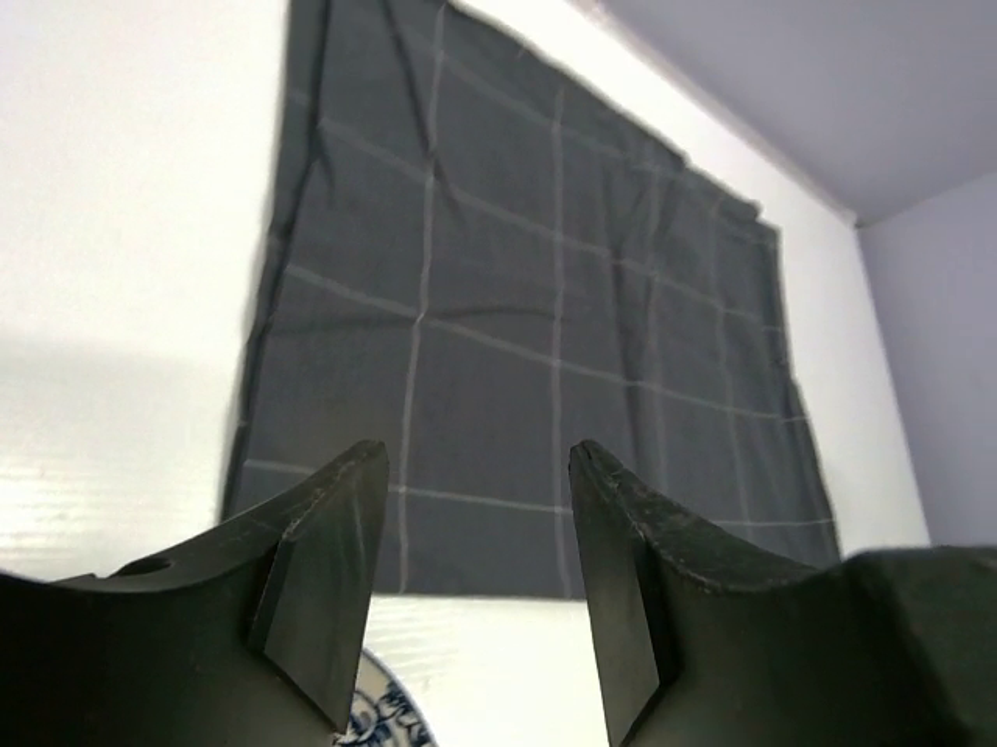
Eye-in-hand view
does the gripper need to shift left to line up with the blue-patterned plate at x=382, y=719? yes
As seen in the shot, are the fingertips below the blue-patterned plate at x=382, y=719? no
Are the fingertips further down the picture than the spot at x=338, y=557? no
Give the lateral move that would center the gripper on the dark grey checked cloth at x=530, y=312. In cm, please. 2.3 right
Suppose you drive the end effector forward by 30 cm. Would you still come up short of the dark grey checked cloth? no
